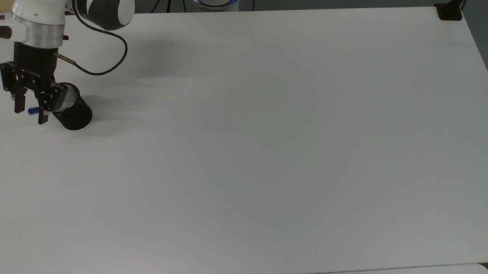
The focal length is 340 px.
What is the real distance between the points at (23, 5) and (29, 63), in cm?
10.7
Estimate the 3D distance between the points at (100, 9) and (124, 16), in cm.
4.5
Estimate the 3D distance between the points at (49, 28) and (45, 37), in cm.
1.9
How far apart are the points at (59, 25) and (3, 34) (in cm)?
9.2
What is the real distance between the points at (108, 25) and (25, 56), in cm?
16.3
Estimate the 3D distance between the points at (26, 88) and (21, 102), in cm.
5.0
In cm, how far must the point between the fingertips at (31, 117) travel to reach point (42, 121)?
3.4
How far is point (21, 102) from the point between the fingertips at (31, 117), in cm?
3.5
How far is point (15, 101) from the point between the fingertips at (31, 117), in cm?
4.3
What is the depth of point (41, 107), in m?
0.709
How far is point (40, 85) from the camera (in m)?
0.689
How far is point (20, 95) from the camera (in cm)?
72.4
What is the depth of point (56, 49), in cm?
67.9
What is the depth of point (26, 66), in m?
0.648
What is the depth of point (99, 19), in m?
0.666
